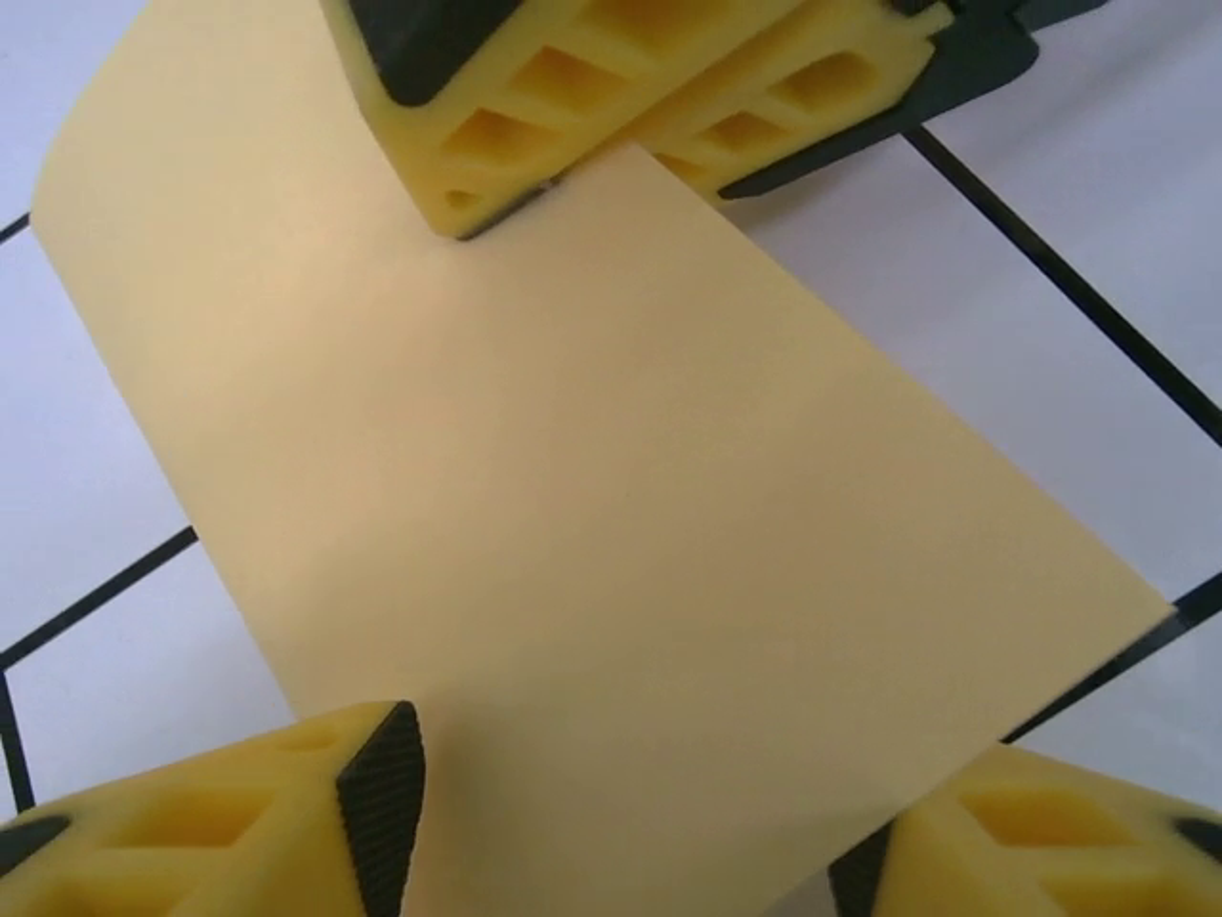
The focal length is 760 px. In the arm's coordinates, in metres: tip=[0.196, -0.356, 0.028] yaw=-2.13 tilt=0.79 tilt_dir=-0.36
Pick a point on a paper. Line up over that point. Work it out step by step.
Paper: at (566, 482)
Going straight down, the gripper lands at: (618, 738)
Error right in the image: about -0.005 m
Error up in the image: about 0.030 m
Image right, in the arm's axes = (cos(yaw), sin(yaw)) = (cos(-2.13), sin(-2.13)) = (-0.531, -0.848)
Image up, in the arm's axes = (-sin(yaw), cos(yaw)) = (0.848, -0.531)
Move = error right * image right + error up * image up = -0.005 * (-0.531, -0.848) + 0.030 * (0.848, -0.531) = (0.028, -0.012) m
Goal = tip + move = (0.196, -0.356) + (0.028, -0.012) = (0.224, -0.368) m
Length of the move = sqrt(0.028^2 + (-0.012)^2) = 0.030 m
Lined up before the move (within 0.02 m)? 0.030 >= 0.02, so no
